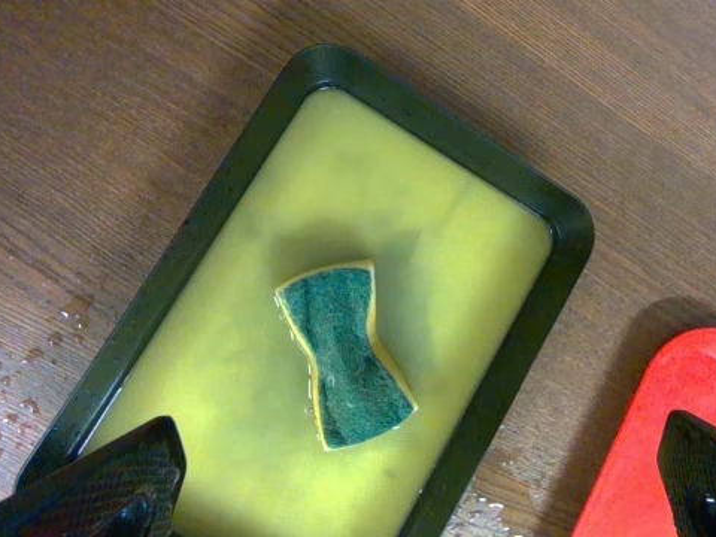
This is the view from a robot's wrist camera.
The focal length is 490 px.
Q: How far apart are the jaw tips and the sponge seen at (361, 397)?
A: 15.9 cm
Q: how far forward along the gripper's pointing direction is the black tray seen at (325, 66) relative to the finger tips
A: 21.3 cm
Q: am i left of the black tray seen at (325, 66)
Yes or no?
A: no
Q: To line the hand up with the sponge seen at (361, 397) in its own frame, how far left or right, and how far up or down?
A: 3.2 cm left, 9.6 cm down
